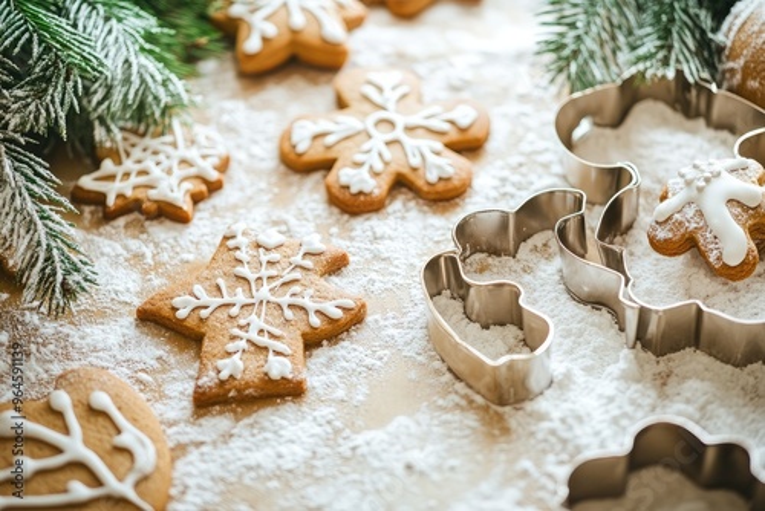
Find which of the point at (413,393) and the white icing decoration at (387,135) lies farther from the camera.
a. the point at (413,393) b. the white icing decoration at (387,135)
b
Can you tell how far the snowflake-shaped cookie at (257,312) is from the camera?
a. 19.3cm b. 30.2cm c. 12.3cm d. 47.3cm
d
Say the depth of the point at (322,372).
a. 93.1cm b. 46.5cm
b
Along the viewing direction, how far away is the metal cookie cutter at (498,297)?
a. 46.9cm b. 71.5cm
a
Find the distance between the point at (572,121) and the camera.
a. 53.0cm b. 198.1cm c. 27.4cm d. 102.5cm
a
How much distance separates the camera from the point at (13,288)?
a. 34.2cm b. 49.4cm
b
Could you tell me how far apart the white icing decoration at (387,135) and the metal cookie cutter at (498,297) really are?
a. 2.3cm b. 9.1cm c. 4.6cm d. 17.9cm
b
